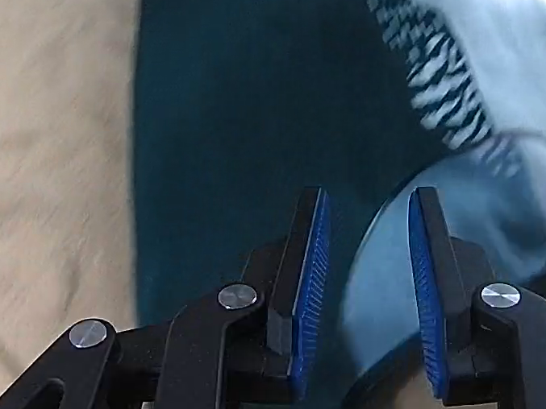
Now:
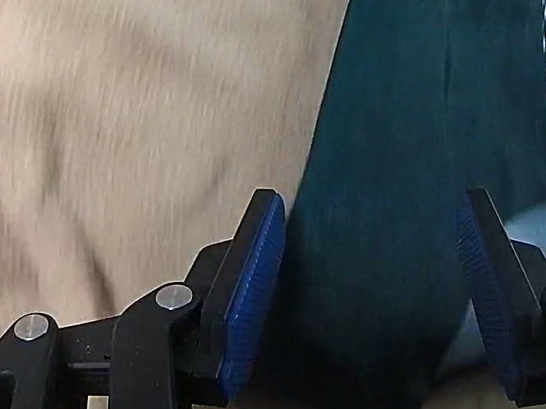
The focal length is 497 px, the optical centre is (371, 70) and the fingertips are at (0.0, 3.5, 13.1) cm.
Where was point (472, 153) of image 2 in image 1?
[309, 161]
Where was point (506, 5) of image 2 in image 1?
out of view
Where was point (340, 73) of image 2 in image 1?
[144, 154]
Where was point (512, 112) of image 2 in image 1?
[349, 95]
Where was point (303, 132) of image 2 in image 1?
[127, 216]
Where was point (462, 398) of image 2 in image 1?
[397, 395]
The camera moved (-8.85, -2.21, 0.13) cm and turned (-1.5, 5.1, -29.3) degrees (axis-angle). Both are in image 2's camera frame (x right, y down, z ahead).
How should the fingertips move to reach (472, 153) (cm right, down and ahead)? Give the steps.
In image 1: (309, 161)
Lens distortion: small
Without the rotation = (309, 161) rotated by (1.5, -5.1, 29.3) degrees = (231, 96)
Parallax in x = 231 - 472 = -241 px
Pixels from centre = 231 - 371 = -140 px
Depth = (focal length * move right - pixels from centre * move ahead) / parallax = (497 * (-8.85) - (-140) * 0.13) / (-241) = (-4398.45 - (-18.2)) / (-241) = -4380.25 / (-241) = 18.2 cm
Right of the camera = (x - centre x) * depth / focal length = (472 - 371) * 18.2 / 497 = 3.7 cm
Down from the camera = (y - centre y) * depth / focal length = (153 - 70) * 18.2 / 497 = 3.0 cm
Offset = (right, down, depth) - fingertips = (3.7, 3.0, 18.2) - (0.0, 3.5, 13.1) = (3.7, -0.5, 5.1) cm
Between the fingers? no
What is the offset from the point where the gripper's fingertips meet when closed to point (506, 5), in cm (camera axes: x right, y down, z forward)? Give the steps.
In image 1: out of view, so can't triangulate
Estimated depth ≈ 21.6 cm
Right of the camera ≈ 6.0 cm
Down from the camera ≈ -3.0 cm
Offset = (right, down, depth) - fingertips = (6.0, -3.0, 21.6) - (0.0, 3.5, 13.1) = (6.0, -6.5, 8.5) cm
Between the fingers? no
